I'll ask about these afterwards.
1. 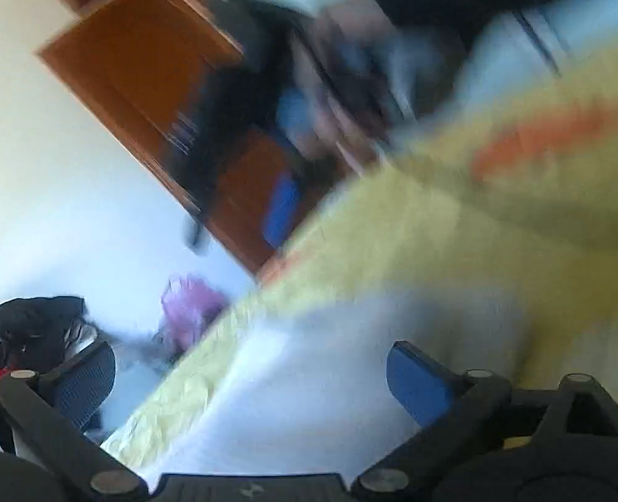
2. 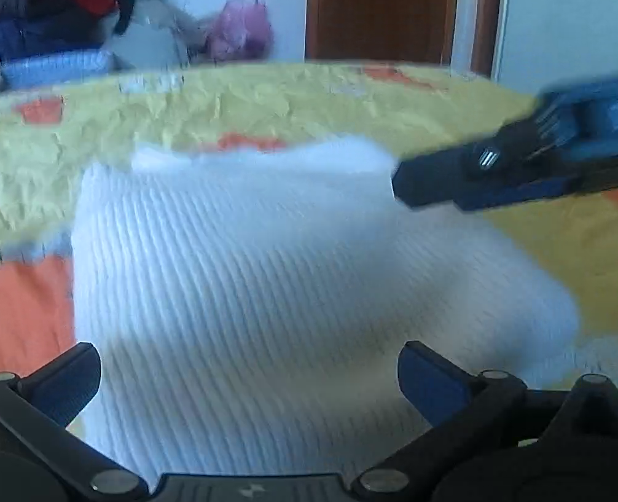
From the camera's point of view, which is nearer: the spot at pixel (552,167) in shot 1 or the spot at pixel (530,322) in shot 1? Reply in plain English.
Checking the spot at pixel (552,167) in shot 1 against the spot at pixel (530,322) in shot 1, the one with less depth is the spot at pixel (530,322) in shot 1.
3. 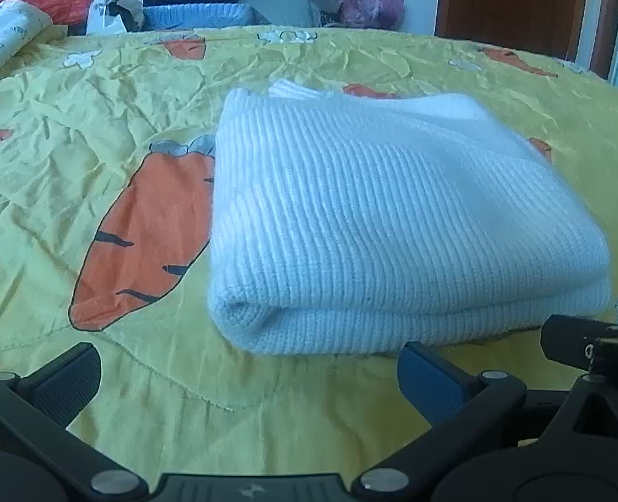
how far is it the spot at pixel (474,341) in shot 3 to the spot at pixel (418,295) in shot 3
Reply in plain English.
The real-world distance between the spot at pixel (474,341) in shot 3 and the spot at pixel (418,295) in shot 3 is approximately 0.05 meters.
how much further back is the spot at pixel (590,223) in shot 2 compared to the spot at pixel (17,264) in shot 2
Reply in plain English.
The camera's distance to the spot at pixel (590,223) in shot 2 is greater than its distance to the spot at pixel (17,264) in shot 2 by 0.12 meters.
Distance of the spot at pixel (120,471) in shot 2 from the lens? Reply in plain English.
The spot at pixel (120,471) in shot 2 appears at a camera distance of 0.06 meters.
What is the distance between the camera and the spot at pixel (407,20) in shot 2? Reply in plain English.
The camera's distance to the spot at pixel (407,20) in shot 2 comes out to 2.36 meters.
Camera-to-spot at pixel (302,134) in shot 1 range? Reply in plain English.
The depth of the spot at pixel (302,134) in shot 1 is 0.28 meters.
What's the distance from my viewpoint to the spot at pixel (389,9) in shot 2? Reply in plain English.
Along the camera's viewing axis, the spot at pixel (389,9) in shot 2 is 2.30 meters out.
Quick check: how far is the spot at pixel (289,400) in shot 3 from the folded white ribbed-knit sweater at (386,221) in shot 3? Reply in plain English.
The spot at pixel (289,400) in shot 3 and the folded white ribbed-knit sweater at (386,221) in shot 3 sit about 0.10 meters from each other.
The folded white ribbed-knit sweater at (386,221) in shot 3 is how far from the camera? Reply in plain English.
The camera is separated from the folded white ribbed-knit sweater at (386,221) in shot 3 by 0.23 meters.
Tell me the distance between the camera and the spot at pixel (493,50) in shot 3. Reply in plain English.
The spot at pixel (493,50) in shot 3 has a depth from the camera of 0.78 meters.
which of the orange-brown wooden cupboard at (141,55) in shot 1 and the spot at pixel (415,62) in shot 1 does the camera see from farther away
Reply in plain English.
Of the orange-brown wooden cupboard at (141,55) in shot 1 and the spot at pixel (415,62) in shot 1, the camera is farther from the orange-brown wooden cupboard at (141,55) in shot 1.
